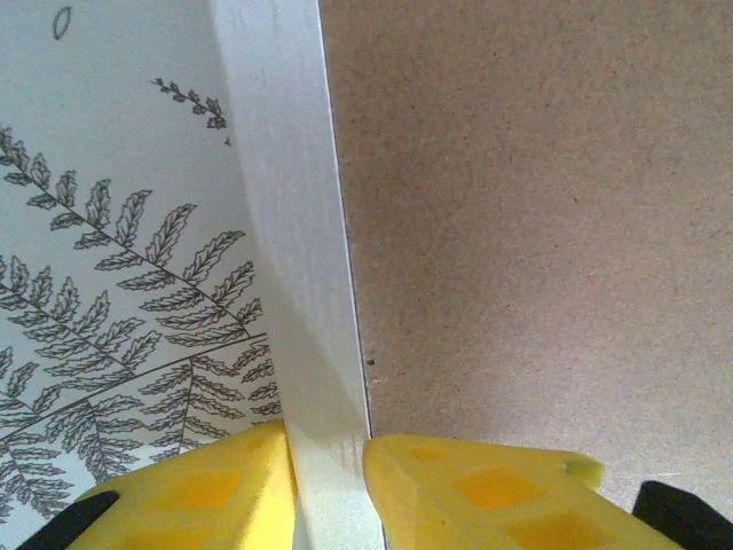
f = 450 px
> What depth does the camera see the surface at 407,131 at? In mm, please. No need to be exact. Leave out the unit.
81
> Looking at this photo, what's the depth of the surface at 109,342? In mm, please. No need to be exact. Leave out the unit.
88
> Guess how far the surface at 297,195 is from the lens. In mm, please. No need to be exact. Leave out the unit.
72
> how far away is the surface at 195,408 from the camera in this shot
In mm, please. No need to be exact. Leave out the unit.
95
> In this picture, how far from the camera is the surface at 427,374? In mm, please. No need to be exact. Leave out the unit.
97
